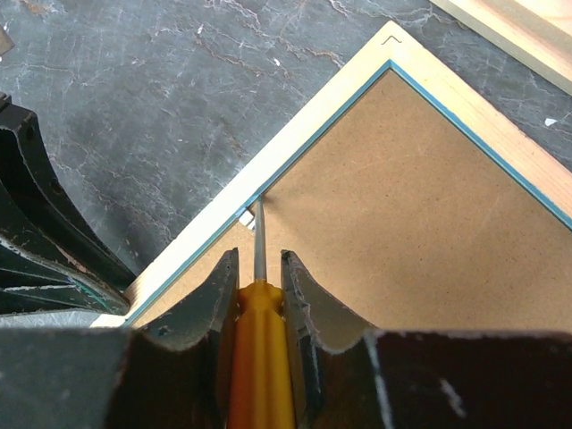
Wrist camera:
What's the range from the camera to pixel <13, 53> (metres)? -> about 0.292 m
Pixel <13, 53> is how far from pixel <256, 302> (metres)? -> about 0.315 m
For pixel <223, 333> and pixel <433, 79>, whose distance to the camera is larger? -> pixel <433, 79>
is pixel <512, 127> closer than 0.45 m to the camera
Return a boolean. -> true
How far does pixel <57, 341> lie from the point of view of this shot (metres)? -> about 0.032 m
